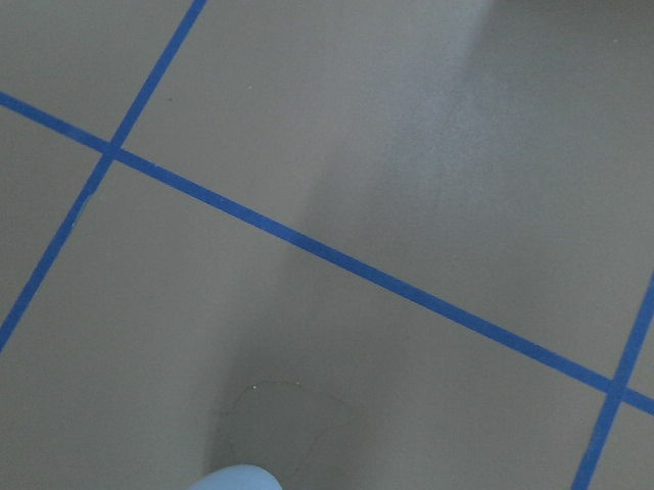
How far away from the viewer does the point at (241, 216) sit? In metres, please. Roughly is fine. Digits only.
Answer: 0.35
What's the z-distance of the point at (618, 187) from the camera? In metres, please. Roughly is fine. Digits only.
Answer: 0.34
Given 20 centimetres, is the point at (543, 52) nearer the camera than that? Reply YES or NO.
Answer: NO
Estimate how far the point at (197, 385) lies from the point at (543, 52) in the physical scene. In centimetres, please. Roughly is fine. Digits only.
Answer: 36
